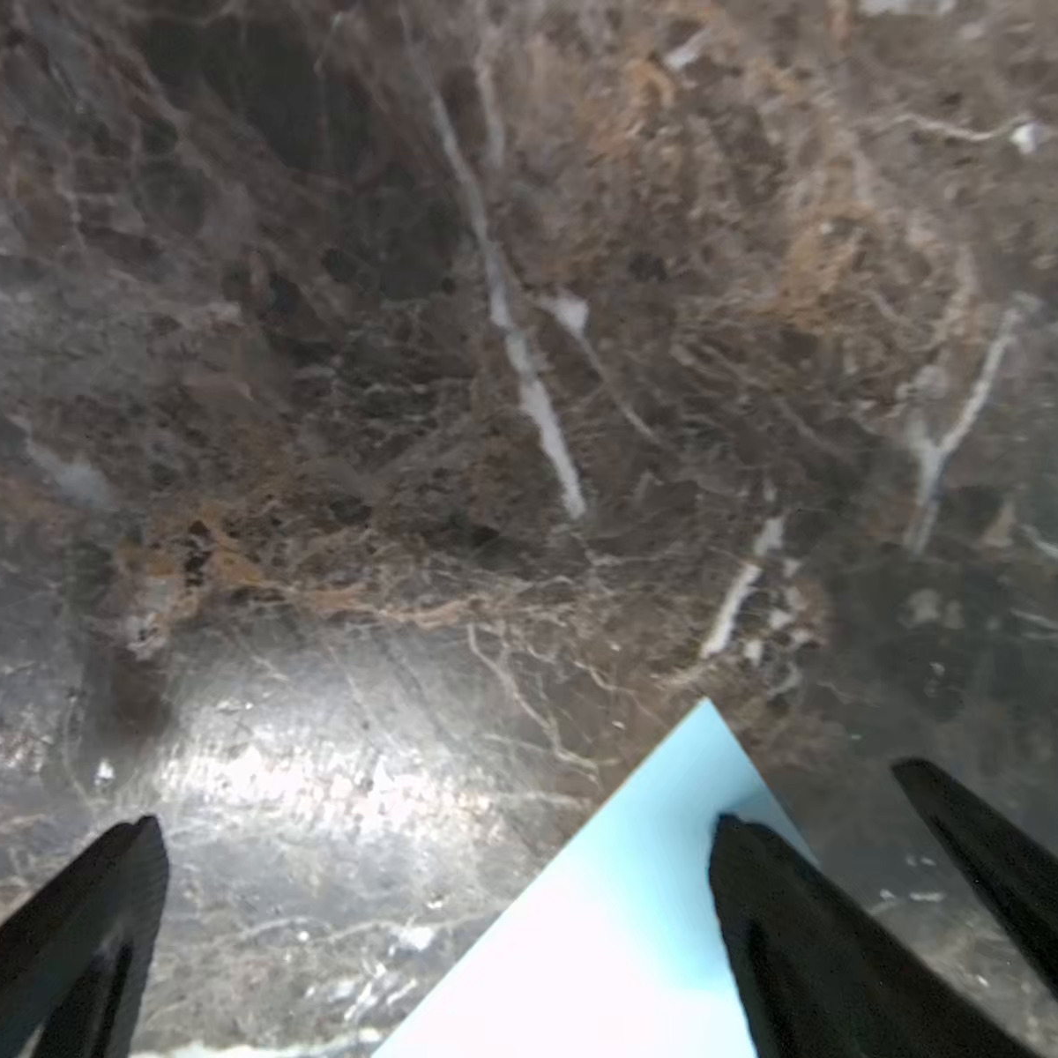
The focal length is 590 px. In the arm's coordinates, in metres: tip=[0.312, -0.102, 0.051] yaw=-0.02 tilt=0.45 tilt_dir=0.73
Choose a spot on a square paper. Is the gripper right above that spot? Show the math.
Square paper: pixel (599, 916)
Spot straight below the gripper: (387, 735)
Gap right in the image: about 0.057 m
Gap up in the image: about -0.059 m
Image right, in the arm's axes = (cos(yaw), sin(yaw)) = (cos(-0.02), sin(-0.02)) = (1.000, -0.020)
Image up, in the arm's axes = (-sin(yaw), cos(yaw)) = (0.020, 1.000)
Move = gap right * image right + gap up * image up = 0.057 * (1.000, -0.020) + (-0.059) * (0.020, 1.000) = (0.056, -0.060) m
Goal = tip + move = (0.312, -0.102) + (0.056, -0.060) = (0.368, -0.162) m
Distance to move = sqrt(0.056^2 + (-0.060)^2) = 0.082 m
Lined up (within 0.02 m)? 0.082 >= 0.02, so no
